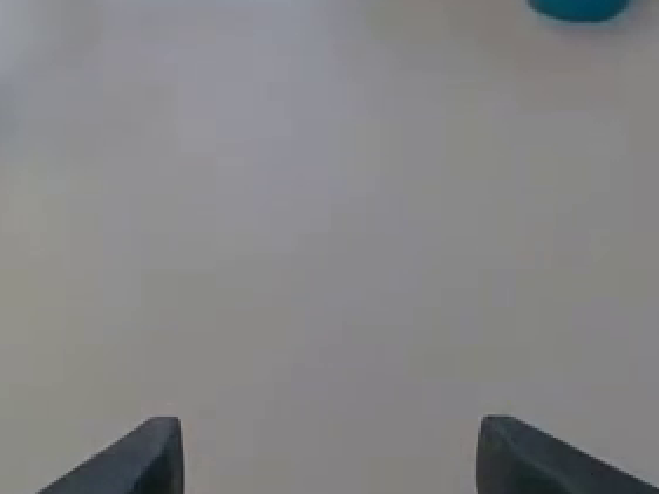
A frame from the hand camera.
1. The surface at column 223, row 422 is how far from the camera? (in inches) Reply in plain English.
It's roughly 7.1 inches from the lens.
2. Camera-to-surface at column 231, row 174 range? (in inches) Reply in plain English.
9.3 inches from the camera.
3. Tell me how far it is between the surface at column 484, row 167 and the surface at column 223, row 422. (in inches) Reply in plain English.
Just about 4.8 inches.
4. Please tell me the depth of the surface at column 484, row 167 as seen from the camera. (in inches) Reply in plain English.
Looks like 9.8 inches.
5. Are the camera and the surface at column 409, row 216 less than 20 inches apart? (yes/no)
Yes.
